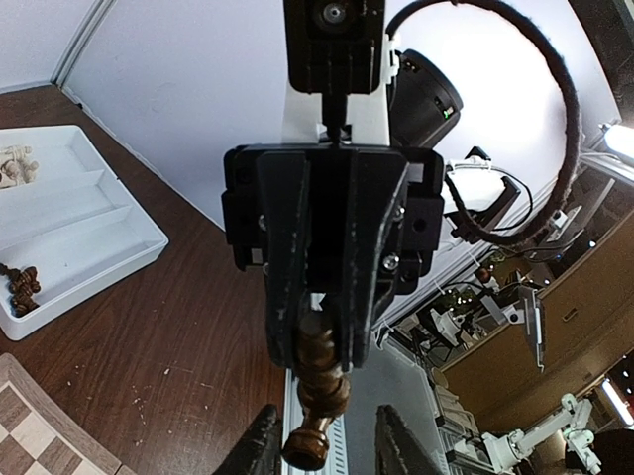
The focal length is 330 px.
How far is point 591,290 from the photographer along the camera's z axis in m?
2.261

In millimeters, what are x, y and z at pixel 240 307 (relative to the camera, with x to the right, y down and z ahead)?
(-145, 101, 545)

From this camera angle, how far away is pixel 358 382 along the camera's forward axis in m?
0.643

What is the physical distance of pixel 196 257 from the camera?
0.541 meters

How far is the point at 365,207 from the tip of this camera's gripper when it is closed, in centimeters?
6.7

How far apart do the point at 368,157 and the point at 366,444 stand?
550mm

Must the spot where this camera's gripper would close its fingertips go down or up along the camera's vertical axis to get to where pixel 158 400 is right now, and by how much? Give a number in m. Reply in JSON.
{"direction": "down", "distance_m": 0.118}

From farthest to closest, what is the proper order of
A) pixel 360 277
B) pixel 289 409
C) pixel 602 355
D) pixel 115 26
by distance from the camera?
pixel 602 355 → pixel 115 26 → pixel 289 409 → pixel 360 277

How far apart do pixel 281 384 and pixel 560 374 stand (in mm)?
2753

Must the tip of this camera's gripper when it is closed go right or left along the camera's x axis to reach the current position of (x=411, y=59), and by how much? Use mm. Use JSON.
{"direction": "right", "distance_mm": 53}

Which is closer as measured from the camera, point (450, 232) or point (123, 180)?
point (450, 232)

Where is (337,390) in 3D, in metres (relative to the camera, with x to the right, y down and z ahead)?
(0.003, 0.042, 0.091)

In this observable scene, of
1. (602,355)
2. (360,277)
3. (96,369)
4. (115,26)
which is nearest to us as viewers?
(360,277)

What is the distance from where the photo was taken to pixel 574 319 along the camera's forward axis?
2.285 meters

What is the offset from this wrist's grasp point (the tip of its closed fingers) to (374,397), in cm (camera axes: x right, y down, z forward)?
(10.0, 26.1, 55.4)

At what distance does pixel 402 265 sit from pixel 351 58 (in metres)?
0.092

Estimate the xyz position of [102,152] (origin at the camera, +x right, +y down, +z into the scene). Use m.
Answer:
(-0.410, -0.173, 0.501)

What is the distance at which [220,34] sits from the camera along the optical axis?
53.6cm

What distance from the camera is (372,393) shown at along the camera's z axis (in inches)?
25.87

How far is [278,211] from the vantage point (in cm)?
10.1

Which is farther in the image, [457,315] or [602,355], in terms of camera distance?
[602,355]

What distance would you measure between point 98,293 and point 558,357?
306.4cm

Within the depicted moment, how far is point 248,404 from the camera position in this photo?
41.0 cm

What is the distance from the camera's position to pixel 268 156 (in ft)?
0.398

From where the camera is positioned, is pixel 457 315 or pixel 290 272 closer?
pixel 290 272

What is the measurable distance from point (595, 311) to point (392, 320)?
2518 millimetres

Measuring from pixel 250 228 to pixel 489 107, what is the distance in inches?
26.40
